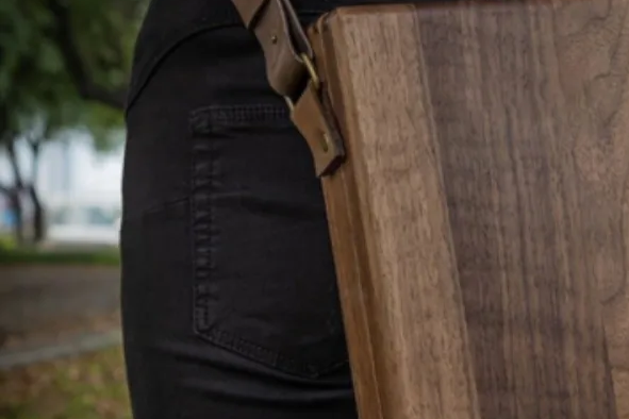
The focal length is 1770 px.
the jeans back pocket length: 15.5 centimetres.
